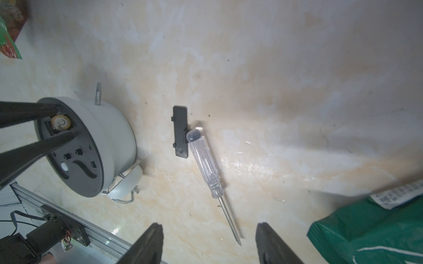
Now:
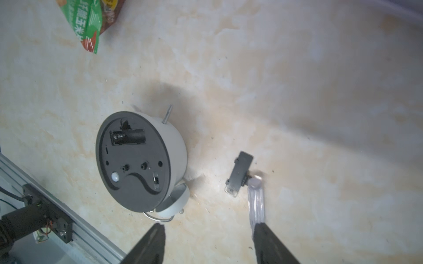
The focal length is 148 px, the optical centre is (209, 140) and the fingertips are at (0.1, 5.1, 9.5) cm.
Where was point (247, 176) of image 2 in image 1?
[186, 130]
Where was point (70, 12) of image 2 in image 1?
out of view
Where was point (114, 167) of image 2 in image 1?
[60, 157]
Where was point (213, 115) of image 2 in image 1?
[137, 78]
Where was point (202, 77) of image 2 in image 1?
[112, 40]
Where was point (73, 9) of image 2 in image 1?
out of view
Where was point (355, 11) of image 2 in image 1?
out of view
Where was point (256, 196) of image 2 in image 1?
[197, 148]
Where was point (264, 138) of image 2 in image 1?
[188, 81]
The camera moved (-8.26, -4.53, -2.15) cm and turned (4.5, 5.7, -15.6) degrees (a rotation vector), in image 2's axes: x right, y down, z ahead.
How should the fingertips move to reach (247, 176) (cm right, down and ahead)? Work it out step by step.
Match in image 1: (186, 130)
Lens distortion: small
Corrected for the turn = (186, 130) rotated by (-4.5, -5.7, 15.6) degrees = (173, 134)
Parallax in x = 173 - 247 = -74 px
Pixels from centre = 173 - 209 = -36 px
Depth = (focal length × move right - pixels from centre × move ahead) / parallax = (148 × (-8.26) - (-36) × (-2.15)) / (-74) = (-1222.48 - 77.4) / (-74) = -1299.88 / (-74) = 17.6 cm
Right of the camera ≈ 4.5 cm
Down from the camera ≈ 4.0 cm
Offset = (right, down, depth) - fingertips = (4.5, 4.0, 17.6) - (0.1, 5.1, 9.5) = (4.4, -1.1, 8.1) cm
Would closing now pinch that exact spot? no
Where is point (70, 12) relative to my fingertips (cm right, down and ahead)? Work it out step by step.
Match in image 1: out of view, so can't triangulate
Depth ≈ 17.0 cm
Right of the camera ≈ -15.9 cm
Down from the camera ≈ -13.7 cm
Offset = (right, down, depth) - fingertips = (-15.9, -13.7, 17.0) - (0.1, 5.1, 9.5) = (-16.0, -18.8, 7.5) cm
Would closing now pinch that exact spot? no
